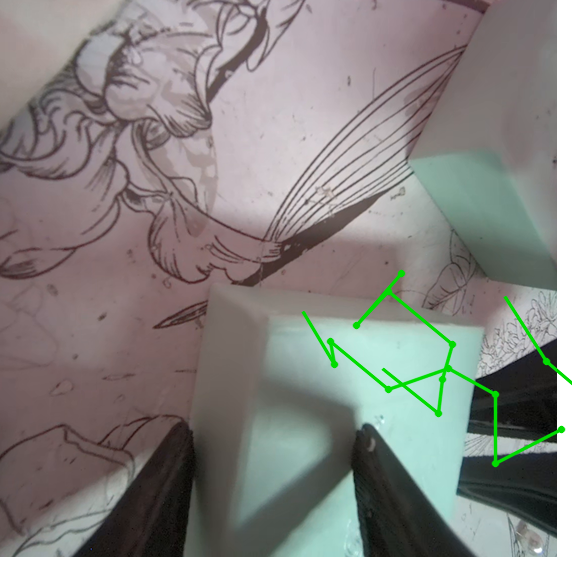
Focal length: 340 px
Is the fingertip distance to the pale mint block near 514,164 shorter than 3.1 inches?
No
